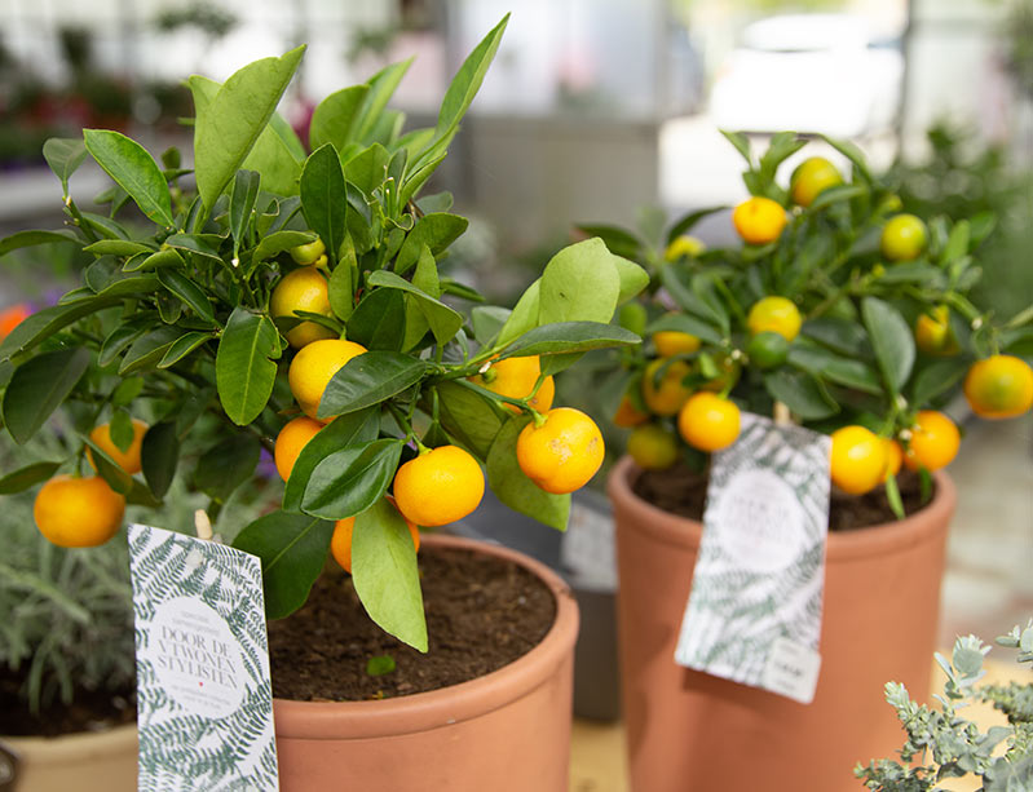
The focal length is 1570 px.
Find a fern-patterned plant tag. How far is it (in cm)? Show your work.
Location: (760, 561)
Edges: (747, 682), (776, 427)
Apparent span = sqrt((776 - 747)**2 + (682 - 427)**2) = 257 px
True span ~ 13.8 cm
Depth = focal length * true span / apparent span = 1570 * 13.8 / 257 = 84.3 cm
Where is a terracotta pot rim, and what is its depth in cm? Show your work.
Location: (837, 539)
Edges: (609, 495), (948, 521)
Apparent span = sqrt((948 - 609)**2 + (521 - 495)**2) = 340 px
True span ~ 18.6 cm
Depth = focal length * true span / apparent span = 1570 * 18.6 / 340 = 85.9 cm
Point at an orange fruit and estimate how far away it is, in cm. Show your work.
Location: (438, 486)
Edges: (396, 503), (480, 470)
Apparent span = sqrt((480 - 396)**2 + (503 - 470)**2) = 90 px
True span ~ 3.8 cm
Depth = focal length * true span / apparent span = 1570 * 3.8 / 90 = 66.3 cm
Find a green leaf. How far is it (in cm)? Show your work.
Location: (237, 120)
Edges: (198, 190), (299, 47)
Apparent span = sqrt((299 - 198)**2 + (190 - 47)**2) = 175 px
True span ~ 7.3 cm
Depth = focal length * true span / apparent span = 1570 * 7.3 / 175 = 65.5 cm
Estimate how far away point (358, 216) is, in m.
0.680
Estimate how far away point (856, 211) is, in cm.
90.3
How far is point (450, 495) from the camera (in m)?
0.655
